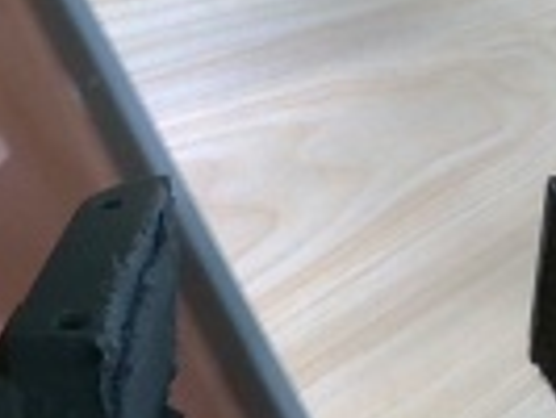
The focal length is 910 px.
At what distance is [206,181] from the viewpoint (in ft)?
0.880

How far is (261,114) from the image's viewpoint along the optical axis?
0.288 m

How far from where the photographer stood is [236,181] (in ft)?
0.896

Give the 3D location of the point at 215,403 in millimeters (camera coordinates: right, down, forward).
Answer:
(-11, 34, 160)

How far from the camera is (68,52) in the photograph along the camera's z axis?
162 millimetres

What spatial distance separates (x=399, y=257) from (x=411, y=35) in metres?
0.092

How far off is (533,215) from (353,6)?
100mm

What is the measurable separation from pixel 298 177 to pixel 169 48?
57 millimetres

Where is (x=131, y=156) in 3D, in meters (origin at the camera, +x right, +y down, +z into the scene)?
(-0.025, -0.009, 0.158)

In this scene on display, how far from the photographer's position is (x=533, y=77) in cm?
36.3

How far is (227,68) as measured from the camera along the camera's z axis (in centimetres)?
28.8

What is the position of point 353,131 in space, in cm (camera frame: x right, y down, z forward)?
(2.5, -2.6, 30.4)

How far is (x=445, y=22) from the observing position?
0.349m

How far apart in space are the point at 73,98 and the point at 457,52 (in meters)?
0.213

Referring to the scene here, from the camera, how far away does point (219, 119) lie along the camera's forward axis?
27.9 cm

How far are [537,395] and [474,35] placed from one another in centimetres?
14.1

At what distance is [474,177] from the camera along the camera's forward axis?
1.061ft

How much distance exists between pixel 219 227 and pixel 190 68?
0.173 ft
